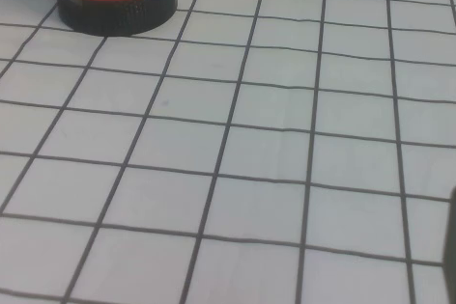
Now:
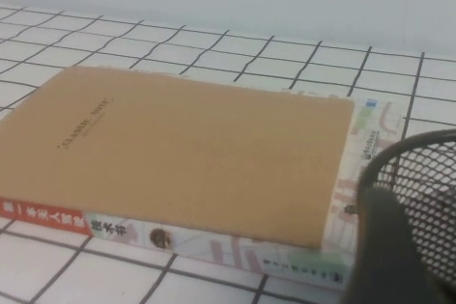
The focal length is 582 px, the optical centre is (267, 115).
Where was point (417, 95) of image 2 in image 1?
out of view
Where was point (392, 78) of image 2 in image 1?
out of view
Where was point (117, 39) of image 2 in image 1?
out of view
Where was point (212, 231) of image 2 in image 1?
out of view
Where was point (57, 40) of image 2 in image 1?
out of view
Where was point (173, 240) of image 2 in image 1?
out of view
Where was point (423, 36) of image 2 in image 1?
out of view
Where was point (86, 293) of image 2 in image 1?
out of view
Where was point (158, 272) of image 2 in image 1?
out of view
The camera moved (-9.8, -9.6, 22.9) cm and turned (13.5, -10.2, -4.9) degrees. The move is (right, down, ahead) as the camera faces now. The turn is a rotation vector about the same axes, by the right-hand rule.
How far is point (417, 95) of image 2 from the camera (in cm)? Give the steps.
Same point in image 1: out of view, so can't triangulate
Depth ~ 46.2 cm
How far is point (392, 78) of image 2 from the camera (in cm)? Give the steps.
Same point in image 1: out of view, so can't triangulate
Depth ~ 49.1 cm
